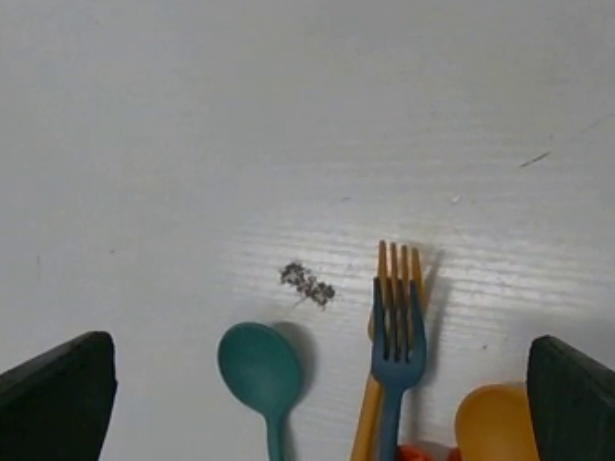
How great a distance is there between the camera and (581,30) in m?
0.277

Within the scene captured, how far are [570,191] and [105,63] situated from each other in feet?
0.846

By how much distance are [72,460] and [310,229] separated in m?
0.211

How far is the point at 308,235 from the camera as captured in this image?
331 millimetres

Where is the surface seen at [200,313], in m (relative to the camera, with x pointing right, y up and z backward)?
(-0.052, -0.041, -0.357)

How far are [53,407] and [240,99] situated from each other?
9.91 inches

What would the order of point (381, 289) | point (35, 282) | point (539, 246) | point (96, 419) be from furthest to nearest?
point (35, 282) > point (381, 289) > point (539, 246) > point (96, 419)

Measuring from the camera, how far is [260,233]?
34.3 centimetres

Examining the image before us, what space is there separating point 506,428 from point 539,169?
10.2cm

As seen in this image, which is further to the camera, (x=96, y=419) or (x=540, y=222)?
(x=540, y=222)

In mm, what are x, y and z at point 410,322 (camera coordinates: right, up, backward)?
(43, -39, -296)

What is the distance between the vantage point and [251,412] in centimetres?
33.9

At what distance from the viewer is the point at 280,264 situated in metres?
0.336

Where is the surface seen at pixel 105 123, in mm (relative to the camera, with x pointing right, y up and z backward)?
(-109, 58, -397)

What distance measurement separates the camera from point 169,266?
36.9 centimetres

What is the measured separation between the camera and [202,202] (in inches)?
14.22

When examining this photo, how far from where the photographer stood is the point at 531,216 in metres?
0.281

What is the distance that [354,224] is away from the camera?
0.320 meters

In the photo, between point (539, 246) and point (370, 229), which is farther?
point (370, 229)

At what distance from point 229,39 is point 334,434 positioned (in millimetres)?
196

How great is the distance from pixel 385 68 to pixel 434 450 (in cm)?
16.6

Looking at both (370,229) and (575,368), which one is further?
(370,229)

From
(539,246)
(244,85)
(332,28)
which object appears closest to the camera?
(539,246)
